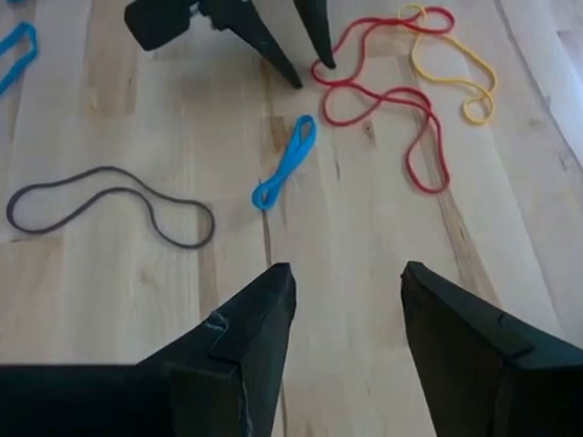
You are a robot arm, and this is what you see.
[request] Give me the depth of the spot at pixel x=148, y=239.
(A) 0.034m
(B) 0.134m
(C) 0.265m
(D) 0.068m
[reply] (C)
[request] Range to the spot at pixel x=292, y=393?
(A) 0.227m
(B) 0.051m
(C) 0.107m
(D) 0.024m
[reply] (A)
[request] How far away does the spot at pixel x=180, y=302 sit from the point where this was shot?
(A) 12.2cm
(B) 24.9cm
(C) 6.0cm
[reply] (B)
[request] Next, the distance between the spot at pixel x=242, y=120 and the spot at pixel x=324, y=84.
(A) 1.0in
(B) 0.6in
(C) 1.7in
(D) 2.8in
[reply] (D)
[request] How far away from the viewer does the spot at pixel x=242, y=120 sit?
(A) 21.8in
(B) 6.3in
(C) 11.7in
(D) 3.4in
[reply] (C)
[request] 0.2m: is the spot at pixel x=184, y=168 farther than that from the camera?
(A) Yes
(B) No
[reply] (A)
